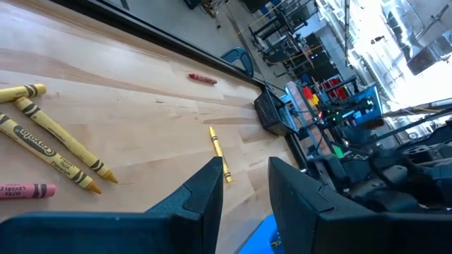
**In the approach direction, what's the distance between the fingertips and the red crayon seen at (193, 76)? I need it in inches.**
Still 12.7 in.

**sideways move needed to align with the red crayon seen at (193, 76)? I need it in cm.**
Roughly 7.2 cm to the left.

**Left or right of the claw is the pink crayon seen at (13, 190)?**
Left, as far as I can tell.

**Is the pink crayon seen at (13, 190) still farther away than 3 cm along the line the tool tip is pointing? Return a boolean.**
False

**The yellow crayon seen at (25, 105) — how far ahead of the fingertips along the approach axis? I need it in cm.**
6.3 cm or so.

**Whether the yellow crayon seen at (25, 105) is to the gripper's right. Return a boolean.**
False

